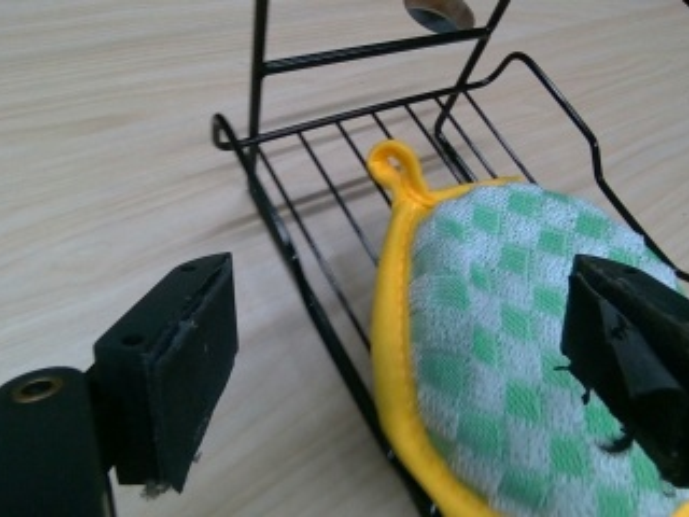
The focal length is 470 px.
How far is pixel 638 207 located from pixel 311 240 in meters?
0.190

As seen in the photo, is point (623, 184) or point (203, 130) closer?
point (203, 130)

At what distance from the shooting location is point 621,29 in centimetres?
34.2

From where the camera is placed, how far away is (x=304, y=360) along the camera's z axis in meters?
0.177

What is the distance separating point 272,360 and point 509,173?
0.158 m

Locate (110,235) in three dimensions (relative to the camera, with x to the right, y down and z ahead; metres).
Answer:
(-0.091, -0.009, 0.185)

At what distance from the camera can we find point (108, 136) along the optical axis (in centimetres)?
20.5

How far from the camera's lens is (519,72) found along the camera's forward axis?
0.289 meters

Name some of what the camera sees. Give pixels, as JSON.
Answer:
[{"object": "pot holder", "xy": [532, 347]}, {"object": "wire rack", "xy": [336, 141]}]

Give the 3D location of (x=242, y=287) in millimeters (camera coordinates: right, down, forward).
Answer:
(-40, 11, 186)

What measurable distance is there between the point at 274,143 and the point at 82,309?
0.108m

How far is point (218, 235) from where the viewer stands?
0.637 feet

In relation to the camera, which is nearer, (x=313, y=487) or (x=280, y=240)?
(x=313, y=487)

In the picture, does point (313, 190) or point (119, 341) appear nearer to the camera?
point (119, 341)

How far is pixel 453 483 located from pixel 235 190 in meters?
0.144

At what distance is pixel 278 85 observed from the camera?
24.0cm

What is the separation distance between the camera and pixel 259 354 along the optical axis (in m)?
0.175

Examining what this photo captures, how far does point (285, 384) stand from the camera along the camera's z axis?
172 millimetres
